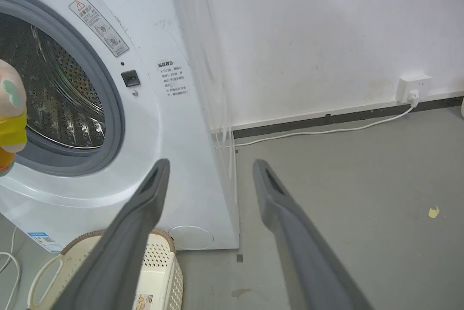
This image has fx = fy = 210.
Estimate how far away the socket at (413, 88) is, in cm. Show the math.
Real span ≈ 11.9 cm
Opposite edges: (397, 90), (430, 87)
Apparent span = √((430 − 397)² + (90 − 87)²) = 33 px
Distance = focal length × real span / apparent span = 210 × 11.9 / 33 = 75.7 cm
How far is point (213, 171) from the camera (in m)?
0.376
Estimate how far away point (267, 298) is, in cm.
46.1
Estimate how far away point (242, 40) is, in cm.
72.2
